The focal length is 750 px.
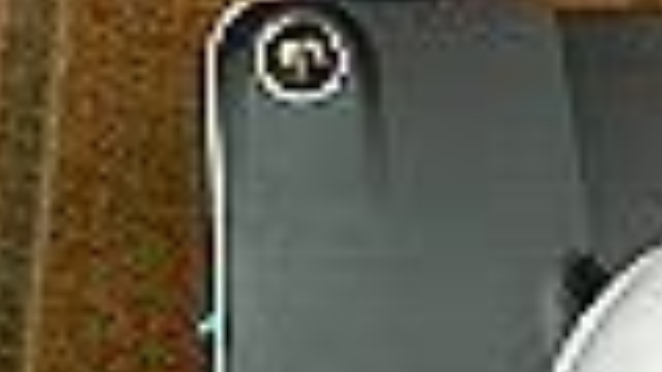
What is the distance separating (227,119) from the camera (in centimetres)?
45.3

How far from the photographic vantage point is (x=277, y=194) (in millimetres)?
444

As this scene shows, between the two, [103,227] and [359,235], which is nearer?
[359,235]

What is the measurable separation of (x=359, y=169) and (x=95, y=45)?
383mm

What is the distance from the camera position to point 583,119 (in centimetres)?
52.0

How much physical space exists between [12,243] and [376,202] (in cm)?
39.5

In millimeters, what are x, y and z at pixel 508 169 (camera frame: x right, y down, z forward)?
(110, -10, 459)

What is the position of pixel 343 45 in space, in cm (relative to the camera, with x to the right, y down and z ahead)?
(0.9, -8.6, 46.8)

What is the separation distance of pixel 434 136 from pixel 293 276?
12.2 centimetres

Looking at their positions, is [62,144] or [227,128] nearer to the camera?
[227,128]

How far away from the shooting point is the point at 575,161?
1.527ft

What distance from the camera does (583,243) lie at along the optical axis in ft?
1.476

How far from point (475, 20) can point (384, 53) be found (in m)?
0.066

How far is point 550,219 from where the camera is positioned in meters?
0.452

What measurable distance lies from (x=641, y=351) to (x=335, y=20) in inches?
14.69

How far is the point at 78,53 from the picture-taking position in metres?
0.726

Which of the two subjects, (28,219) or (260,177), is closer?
(260,177)

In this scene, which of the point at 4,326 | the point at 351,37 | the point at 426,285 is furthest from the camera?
the point at 4,326

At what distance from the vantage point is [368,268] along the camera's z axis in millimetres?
436

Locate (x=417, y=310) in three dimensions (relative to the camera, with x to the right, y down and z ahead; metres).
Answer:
(0.051, 0.072, 0.431)

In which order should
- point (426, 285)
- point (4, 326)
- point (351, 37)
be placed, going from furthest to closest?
point (4, 326), point (351, 37), point (426, 285)

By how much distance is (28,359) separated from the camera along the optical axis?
2.212 ft

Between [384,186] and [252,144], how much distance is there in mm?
82
